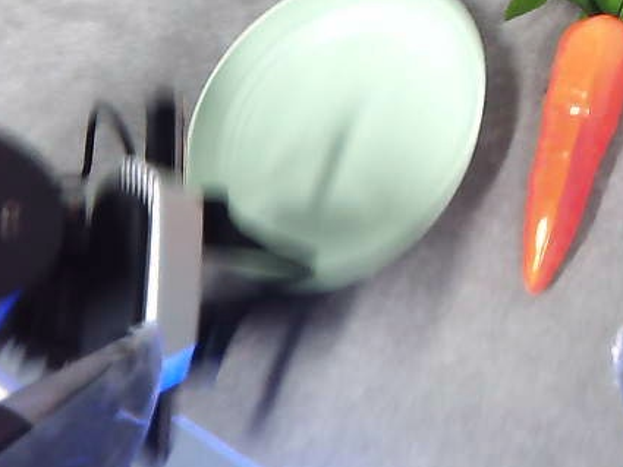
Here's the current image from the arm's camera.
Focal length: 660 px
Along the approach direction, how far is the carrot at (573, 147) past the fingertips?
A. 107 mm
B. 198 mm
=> B
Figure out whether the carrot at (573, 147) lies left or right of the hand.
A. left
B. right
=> B
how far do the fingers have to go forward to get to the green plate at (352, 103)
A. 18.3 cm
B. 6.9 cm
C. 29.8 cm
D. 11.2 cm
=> C
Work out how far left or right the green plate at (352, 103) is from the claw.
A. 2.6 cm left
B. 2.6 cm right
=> A
